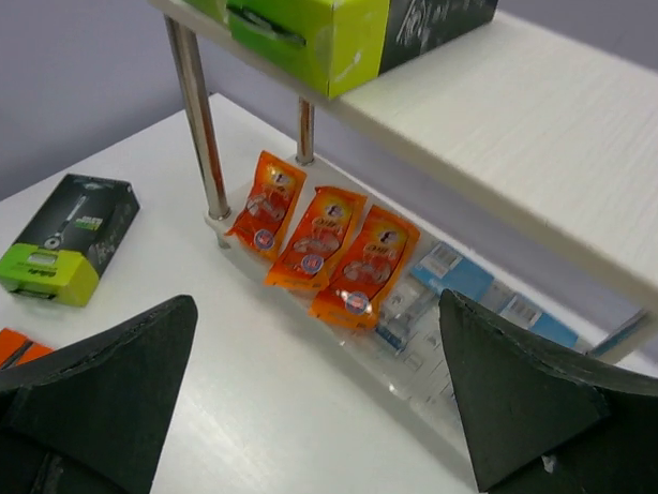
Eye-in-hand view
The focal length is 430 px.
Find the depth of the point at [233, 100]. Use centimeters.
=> Approximately 83.9 cm.
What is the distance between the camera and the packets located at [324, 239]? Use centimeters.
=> Approximately 52.7 cm.
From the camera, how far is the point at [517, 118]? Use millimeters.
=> Approximately 248 mm.
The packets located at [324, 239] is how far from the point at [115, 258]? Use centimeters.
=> Approximately 29.5 cm.
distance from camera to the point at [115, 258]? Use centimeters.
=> Approximately 58.3 cm.
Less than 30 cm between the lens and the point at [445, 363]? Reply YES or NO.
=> NO.
